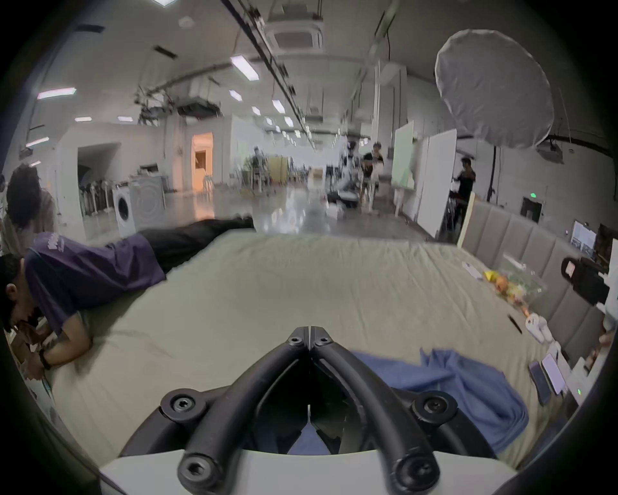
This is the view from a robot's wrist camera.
- So how much further back is point column 322, row 138 than point column 167, row 336, then (cm)? Answer in JSON.
- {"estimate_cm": 610}
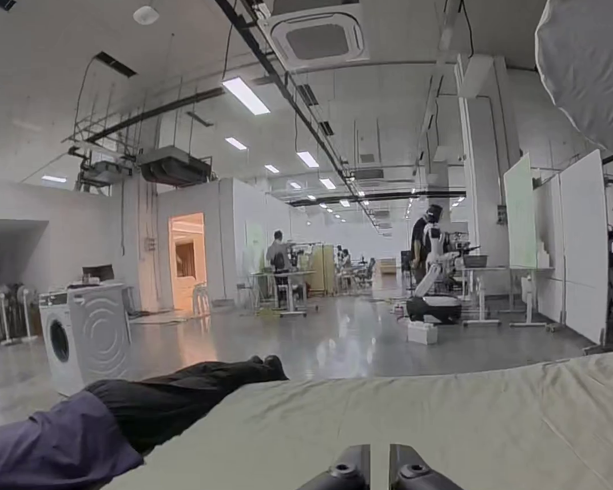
- So how much further back is point column 144, row 290 than point column 148, row 456, then (cm)? Answer in JSON.
- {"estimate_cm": 642}
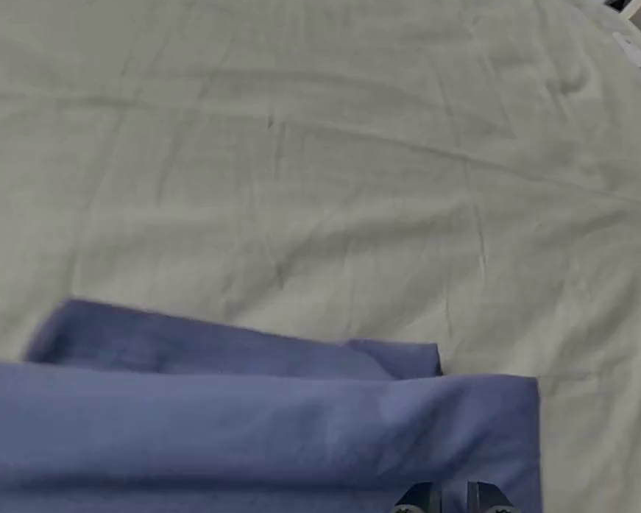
- So how much further back is point column 383, row 105 than point column 506, row 303, then (cm)? Answer in JSON.
- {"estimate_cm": 6}
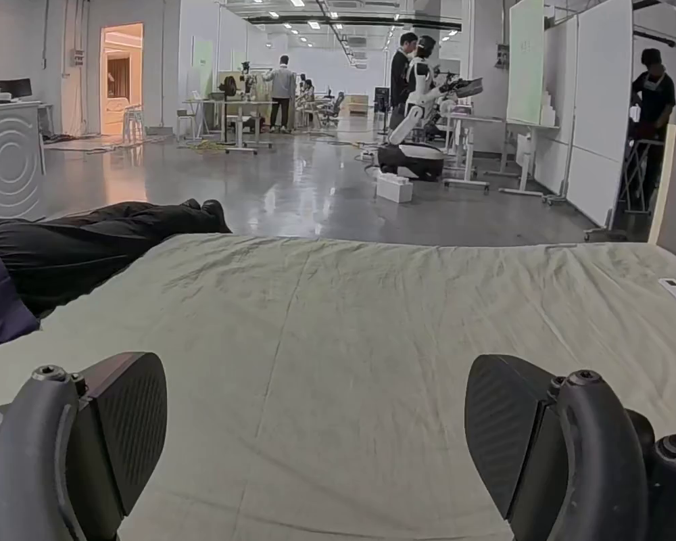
- So how much further back is point column 469, row 146 than point column 604, row 351, then (cm)? Answer in JSON.
- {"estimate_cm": 326}
